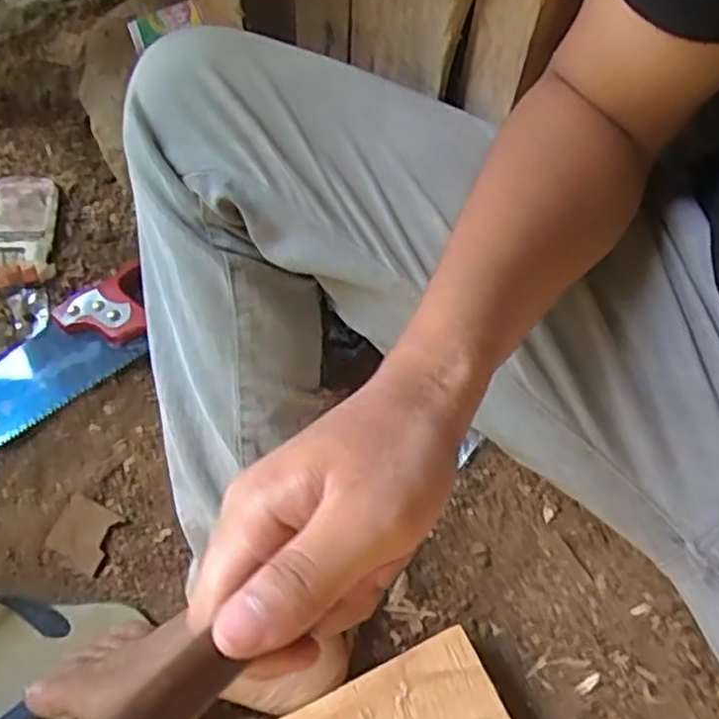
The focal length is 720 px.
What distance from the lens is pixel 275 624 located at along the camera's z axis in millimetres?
208

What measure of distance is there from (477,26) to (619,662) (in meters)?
0.47

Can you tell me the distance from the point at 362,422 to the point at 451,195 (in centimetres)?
21.3

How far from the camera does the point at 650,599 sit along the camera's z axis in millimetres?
572

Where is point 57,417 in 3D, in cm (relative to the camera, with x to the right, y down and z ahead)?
(-26.8, 5.0, 64.3)

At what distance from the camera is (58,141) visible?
29.55 inches

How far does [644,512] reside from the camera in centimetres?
37.8

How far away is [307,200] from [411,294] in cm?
7.9

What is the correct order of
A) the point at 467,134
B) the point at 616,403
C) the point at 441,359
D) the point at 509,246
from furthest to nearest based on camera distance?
1. the point at 467,134
2. the point at 616,403
3. the point at 509,246
4. the point at 441,359

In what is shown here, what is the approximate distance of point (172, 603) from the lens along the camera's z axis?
60.2 cm

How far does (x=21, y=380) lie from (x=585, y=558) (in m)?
0.51

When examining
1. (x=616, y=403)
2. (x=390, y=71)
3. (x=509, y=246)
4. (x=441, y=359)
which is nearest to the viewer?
(x=441, y=359)

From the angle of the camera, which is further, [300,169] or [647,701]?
[647,701]

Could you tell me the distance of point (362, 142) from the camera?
40.3 cm

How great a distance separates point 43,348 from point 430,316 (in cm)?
50.5

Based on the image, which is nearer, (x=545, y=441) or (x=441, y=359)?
(x=441, y=359)

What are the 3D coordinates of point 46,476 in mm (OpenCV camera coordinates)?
(-272, 100, 634)

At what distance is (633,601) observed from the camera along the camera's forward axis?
22.63 inches

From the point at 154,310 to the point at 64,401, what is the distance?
0.692 ft

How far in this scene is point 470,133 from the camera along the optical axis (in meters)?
0.44

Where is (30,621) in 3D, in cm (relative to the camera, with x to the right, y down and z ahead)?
(-25.8, 20.3, 58.1)

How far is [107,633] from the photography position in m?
0.56

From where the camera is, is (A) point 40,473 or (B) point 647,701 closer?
(B) point 647,701
